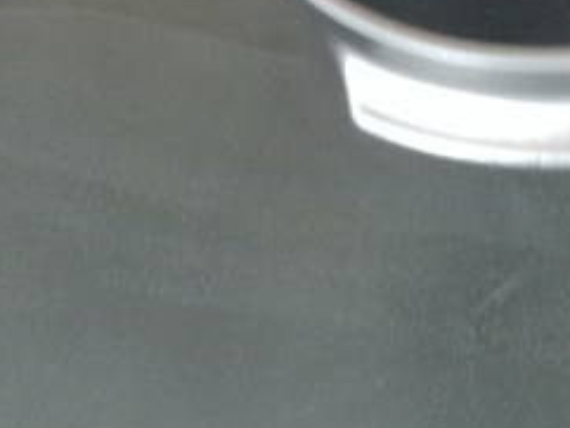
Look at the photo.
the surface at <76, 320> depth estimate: 0.353 m
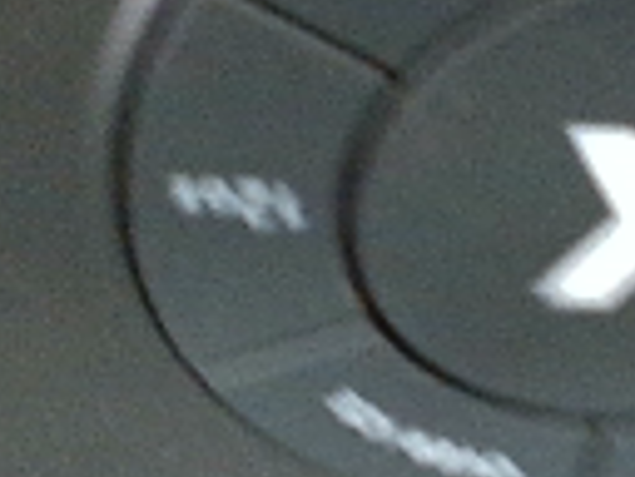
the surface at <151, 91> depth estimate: 0.087 m
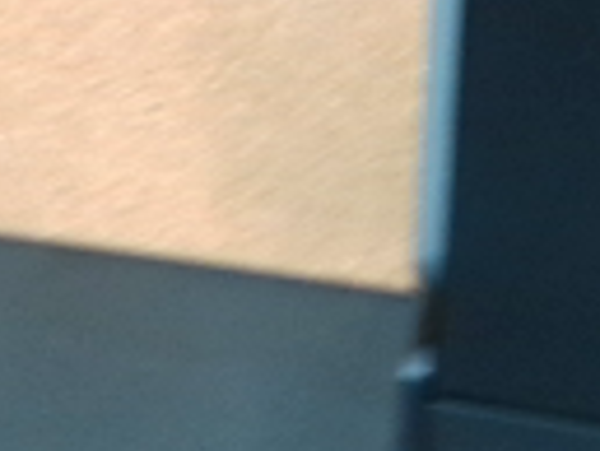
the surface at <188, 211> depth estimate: 0.635 m
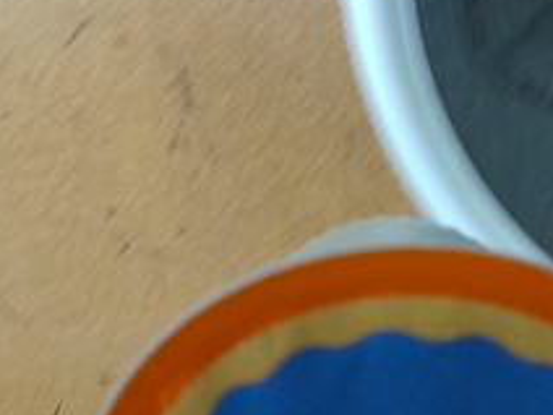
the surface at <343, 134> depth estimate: 0.436 m
